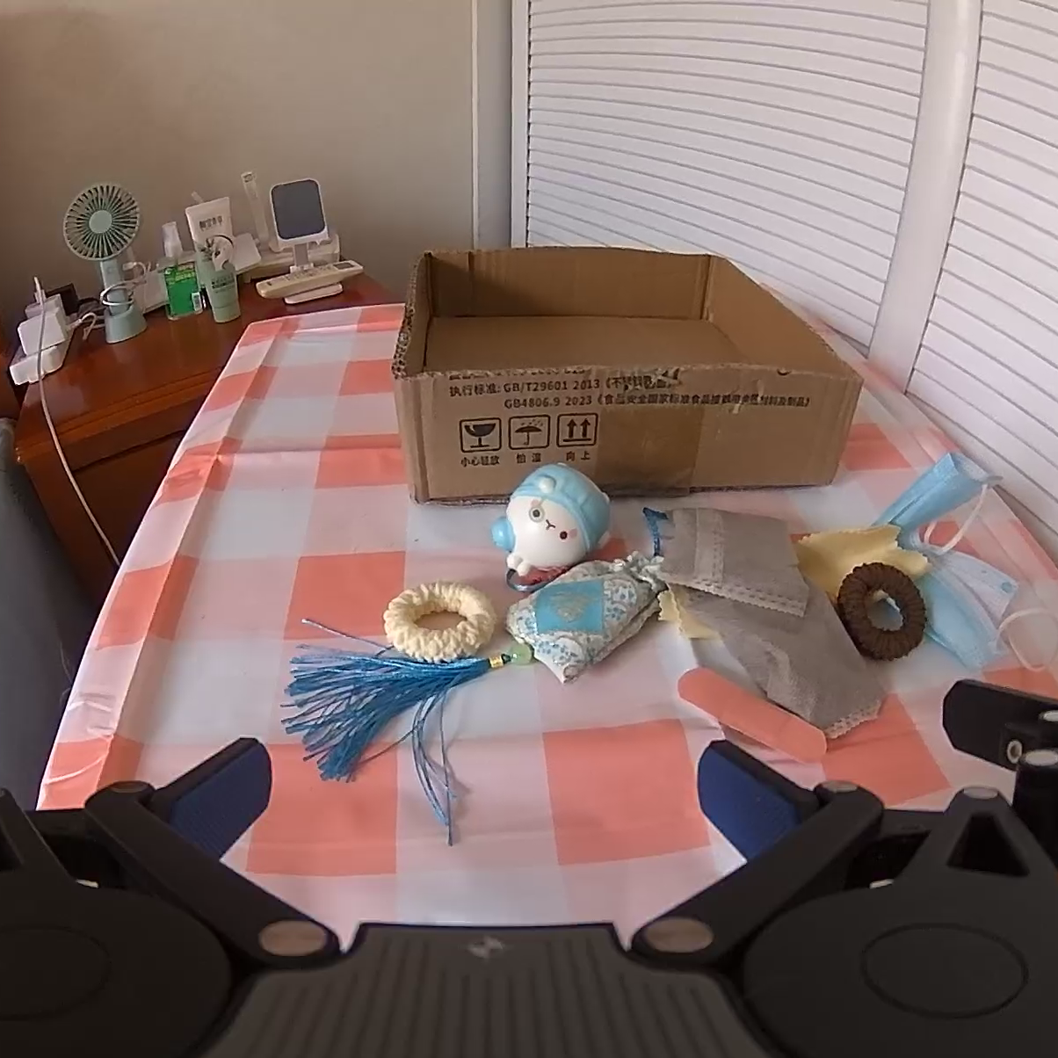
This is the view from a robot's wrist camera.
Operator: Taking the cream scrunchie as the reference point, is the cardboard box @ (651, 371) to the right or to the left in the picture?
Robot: right
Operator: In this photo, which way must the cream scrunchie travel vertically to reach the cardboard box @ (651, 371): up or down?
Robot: up
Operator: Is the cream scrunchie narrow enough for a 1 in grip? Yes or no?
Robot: no
